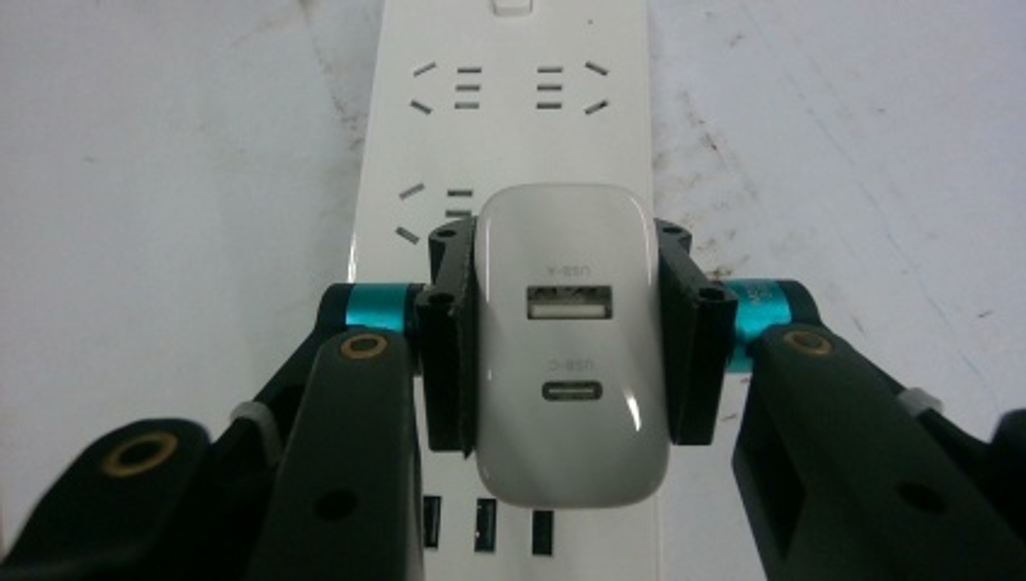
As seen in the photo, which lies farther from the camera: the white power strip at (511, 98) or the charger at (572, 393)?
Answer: the white power strip
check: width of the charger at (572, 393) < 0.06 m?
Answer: yes
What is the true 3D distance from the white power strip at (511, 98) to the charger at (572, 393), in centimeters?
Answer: 10.3 cm
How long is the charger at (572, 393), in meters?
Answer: 0.060 m
